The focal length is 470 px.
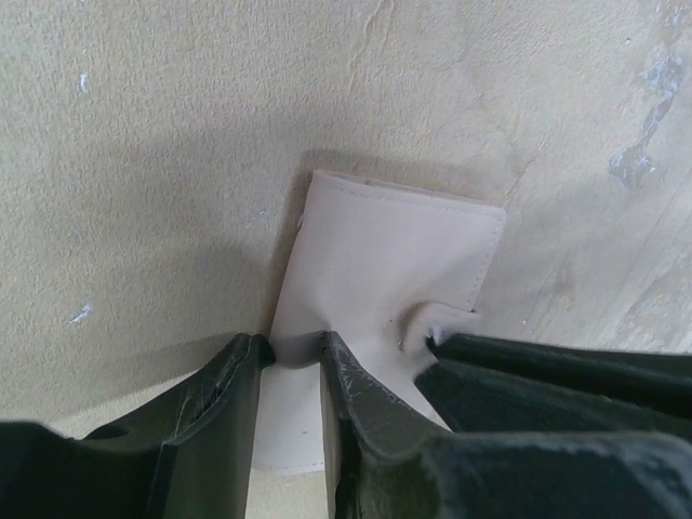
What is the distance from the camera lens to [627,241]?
246 mm

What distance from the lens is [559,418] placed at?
4.78 inches

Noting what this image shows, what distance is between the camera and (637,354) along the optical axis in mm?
139

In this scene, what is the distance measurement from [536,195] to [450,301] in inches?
2.44

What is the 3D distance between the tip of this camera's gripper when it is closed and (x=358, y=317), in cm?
2.5

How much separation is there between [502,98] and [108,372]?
0.155m

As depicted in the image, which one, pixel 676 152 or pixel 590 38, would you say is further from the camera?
pixel 676 152

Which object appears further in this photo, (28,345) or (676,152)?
(676,152)

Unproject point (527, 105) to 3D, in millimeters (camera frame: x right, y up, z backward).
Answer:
(65, 55, -172)

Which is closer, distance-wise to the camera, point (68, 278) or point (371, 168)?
point (68, 278)

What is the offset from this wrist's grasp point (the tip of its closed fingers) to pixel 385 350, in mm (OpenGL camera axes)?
(32, -6, -18)

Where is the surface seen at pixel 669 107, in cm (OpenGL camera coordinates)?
(14.5, 6.8, -21.8)

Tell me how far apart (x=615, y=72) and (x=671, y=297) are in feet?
0.578

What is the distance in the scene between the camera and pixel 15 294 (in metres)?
0.108

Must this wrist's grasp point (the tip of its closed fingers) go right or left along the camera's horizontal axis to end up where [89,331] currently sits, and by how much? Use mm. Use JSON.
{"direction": "left", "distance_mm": 52}

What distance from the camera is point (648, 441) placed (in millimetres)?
34

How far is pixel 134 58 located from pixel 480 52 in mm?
106

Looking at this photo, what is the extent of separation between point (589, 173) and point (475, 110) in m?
0.078

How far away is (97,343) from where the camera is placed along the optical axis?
0.406 feet

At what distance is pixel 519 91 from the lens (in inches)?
6.61

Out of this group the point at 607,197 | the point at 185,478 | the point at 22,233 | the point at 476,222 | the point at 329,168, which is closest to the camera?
the point at 185,478

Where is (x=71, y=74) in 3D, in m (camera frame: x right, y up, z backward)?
(-0.060, 0.041, -0.098)

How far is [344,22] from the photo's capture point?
0.411 feet

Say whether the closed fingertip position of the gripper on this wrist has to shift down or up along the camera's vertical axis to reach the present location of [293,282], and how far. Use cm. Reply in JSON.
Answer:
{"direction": "up", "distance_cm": 1.9}

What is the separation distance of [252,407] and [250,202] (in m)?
0.056

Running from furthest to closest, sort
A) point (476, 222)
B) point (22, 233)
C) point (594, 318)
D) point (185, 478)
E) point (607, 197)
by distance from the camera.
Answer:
point (594, 318)
point (607, 197)
point (476, 222)
point (22, 233)
point (185, 478)

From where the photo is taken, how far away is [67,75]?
3.83 inches
